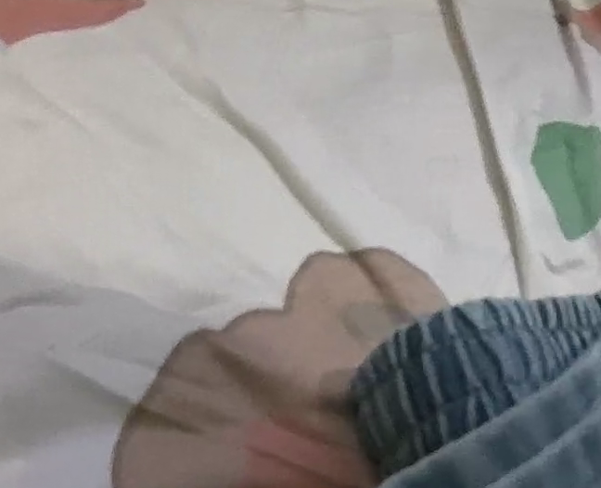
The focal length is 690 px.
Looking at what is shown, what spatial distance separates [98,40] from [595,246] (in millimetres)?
246

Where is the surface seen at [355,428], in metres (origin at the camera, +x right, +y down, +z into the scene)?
(0.017, 0.058, 0.211)

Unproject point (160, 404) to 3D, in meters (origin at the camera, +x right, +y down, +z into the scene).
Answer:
(-0.041, 0.044, 0.191)

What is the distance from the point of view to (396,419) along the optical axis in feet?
0.620

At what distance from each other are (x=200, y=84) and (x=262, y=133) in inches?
1.32

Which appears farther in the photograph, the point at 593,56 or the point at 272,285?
the point at 593,56

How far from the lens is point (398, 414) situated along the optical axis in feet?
0.621

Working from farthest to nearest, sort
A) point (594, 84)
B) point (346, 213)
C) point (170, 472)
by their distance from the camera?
point (594, 84) → point (346, 213) → point (170, 472)

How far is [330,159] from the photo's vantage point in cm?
27.9

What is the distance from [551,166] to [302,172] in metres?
0.138

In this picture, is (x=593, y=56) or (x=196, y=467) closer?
(x=196, y=467)

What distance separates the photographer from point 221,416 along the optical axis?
0.643 feet

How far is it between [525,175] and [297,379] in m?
0.167

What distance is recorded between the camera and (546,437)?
0.139 metres

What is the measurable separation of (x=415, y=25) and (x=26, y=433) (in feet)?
0.929

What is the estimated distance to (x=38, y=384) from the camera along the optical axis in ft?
0.591

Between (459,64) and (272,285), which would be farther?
(459,64)

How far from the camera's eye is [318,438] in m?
0.205

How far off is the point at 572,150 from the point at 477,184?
7.4 cm

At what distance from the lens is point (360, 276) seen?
25.2 centimetres

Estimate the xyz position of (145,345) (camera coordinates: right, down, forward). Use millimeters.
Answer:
(-47, 28, 199)

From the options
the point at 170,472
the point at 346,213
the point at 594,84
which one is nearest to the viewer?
the point at 170,472

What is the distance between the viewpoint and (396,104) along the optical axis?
1.027 feet
